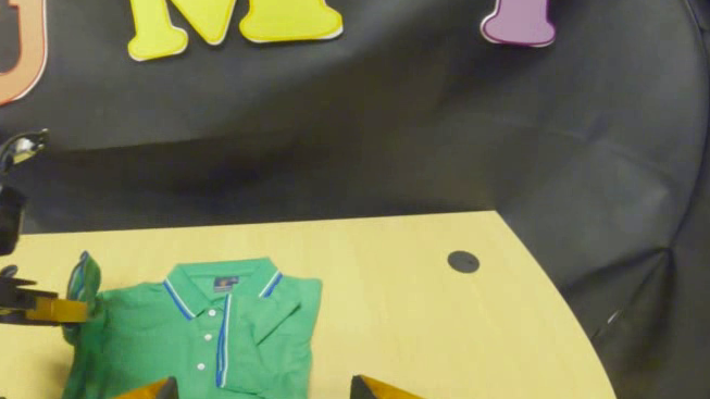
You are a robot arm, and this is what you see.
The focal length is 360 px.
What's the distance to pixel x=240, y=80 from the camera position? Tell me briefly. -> 48.3 cm or so.
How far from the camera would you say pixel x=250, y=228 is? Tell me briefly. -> Roughly 58.8 cm from the viewpoint.
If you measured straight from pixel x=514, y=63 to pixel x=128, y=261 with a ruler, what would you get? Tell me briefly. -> Looks like 73.4 cm.
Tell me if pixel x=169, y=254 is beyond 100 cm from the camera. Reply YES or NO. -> NO
